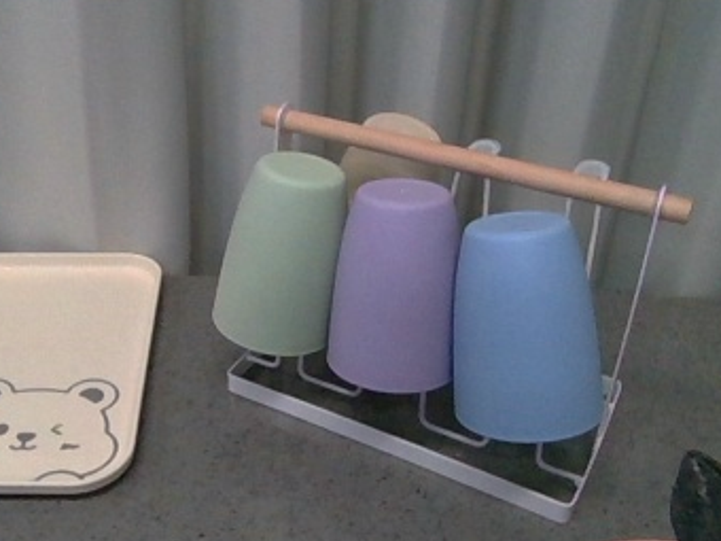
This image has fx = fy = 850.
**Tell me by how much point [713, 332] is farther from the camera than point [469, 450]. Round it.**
17 centimeters farther.

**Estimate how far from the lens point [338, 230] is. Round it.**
That's 49 centimeters.

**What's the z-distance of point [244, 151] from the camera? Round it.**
About 67 centimeters.

